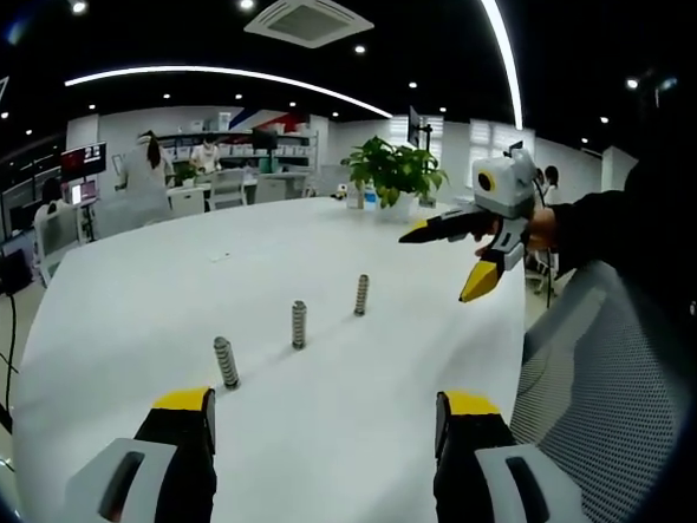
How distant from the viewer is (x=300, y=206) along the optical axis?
3.945 ft

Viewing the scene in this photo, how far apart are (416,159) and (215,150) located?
441.1 centimetres

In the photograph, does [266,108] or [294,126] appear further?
[294,126]

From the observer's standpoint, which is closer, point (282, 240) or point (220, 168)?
point (282, 240)

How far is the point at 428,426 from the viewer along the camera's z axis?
18.1 centimetres

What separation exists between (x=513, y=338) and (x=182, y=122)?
605.5 centimetres

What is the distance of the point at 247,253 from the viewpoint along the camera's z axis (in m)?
0.543

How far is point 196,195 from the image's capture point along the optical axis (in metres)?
2.377

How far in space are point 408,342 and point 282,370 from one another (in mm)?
156

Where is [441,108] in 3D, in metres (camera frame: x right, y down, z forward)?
(2.195, -3.579, 4.731)

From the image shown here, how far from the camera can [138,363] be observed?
19.5 centimetres

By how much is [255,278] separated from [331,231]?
1.227 ft

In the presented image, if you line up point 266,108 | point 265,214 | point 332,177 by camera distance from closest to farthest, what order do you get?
point 265,214
point 332,177
point 266,108

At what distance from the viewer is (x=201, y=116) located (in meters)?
4.119

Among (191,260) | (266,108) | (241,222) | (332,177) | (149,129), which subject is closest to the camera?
(191,260)

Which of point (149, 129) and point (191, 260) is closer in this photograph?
point (191, 260)

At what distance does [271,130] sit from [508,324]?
4388 millimetres

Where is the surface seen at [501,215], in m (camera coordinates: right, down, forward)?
(0.189, -0.059, 0.264)

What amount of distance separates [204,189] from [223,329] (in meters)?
2.849

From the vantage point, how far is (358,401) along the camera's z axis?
0.207 metres

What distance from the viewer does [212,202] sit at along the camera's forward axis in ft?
8.487

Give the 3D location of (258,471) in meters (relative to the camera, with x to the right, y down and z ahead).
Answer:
(-0.065, 0.156, 0.127)

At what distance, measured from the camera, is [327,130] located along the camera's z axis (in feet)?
21.711
